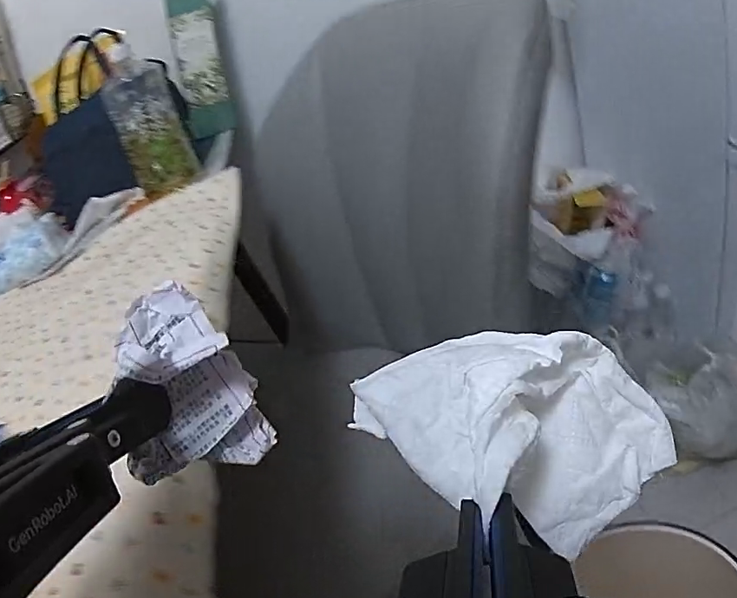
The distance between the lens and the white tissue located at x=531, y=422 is 0.129 metres.
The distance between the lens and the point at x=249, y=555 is 0.544 metres.
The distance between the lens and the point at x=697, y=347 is 0.785 metres.
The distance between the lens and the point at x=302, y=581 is 0.500 metres.
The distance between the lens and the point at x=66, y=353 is 0.417 metres.
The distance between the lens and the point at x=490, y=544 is 0.100 metres.
